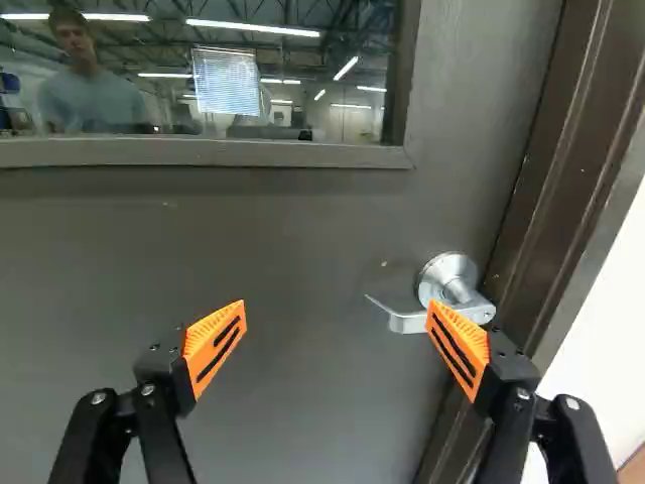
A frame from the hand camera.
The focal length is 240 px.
Input: Please tell me the depth of the spot at pixel (125, 57) as seen from the camera. Report lengths in cm.
Output: 19.9 cm
Input: Check whether the distance from the camera to the spot at pixel (184, 414) exceeds 6 cm. Reply YES or NO.
Output: YES
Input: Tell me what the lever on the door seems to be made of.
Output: It seems to be made of silver-colored metal.
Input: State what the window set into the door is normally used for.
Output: It is normally used for seeing through to the other side while the door is closed.
Input: Estimate the distance between the camera and the lever handle @ (452, 287). Report lengths in cm.
Output: 30.7 cm
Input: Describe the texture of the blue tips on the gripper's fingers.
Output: The tips are orange, not blue, and look ridged.
